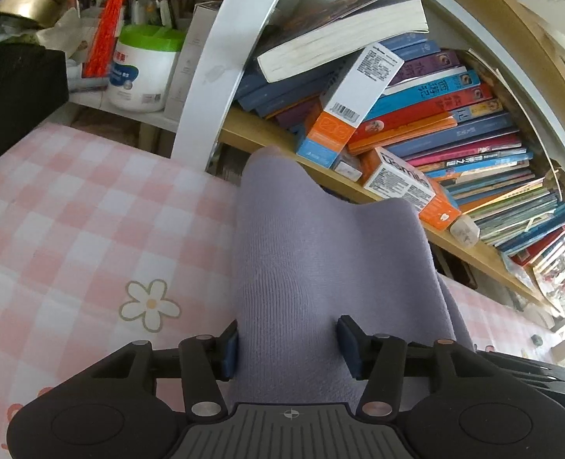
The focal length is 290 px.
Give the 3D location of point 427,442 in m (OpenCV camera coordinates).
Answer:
(0.030, 0.043, 0.042)

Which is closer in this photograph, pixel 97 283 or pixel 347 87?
pixel 97 283

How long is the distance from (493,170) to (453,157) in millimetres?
97

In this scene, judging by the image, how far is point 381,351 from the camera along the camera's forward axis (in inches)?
3.27

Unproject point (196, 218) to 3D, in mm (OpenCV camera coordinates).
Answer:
(-72, -10, 236)

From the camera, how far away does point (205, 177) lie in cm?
27.7

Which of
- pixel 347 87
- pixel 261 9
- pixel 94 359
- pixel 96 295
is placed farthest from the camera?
pixel 347 87

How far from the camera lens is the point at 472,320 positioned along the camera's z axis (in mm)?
319

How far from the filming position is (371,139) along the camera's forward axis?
1.083 ft

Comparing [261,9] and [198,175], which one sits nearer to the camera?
[261,9]

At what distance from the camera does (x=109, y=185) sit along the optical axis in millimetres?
217

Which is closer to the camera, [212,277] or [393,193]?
[212,277]

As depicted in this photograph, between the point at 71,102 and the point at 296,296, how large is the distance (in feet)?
1.225

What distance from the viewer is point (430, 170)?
0.360 m

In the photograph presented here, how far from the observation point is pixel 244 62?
0.700ft

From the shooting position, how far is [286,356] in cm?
11.0

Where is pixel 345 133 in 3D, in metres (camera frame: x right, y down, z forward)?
(0.064, -0.100, 0.285)

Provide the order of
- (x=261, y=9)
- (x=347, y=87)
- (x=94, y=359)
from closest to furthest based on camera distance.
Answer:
(x=94, y=359), (x=261, y=9), (x=347, y=87)

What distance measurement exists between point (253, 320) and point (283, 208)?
0.251 ft

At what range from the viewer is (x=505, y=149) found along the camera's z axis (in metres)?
0.315

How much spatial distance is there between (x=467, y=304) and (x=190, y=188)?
382 mm

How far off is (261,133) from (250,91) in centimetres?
5.7

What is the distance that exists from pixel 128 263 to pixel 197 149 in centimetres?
13.9
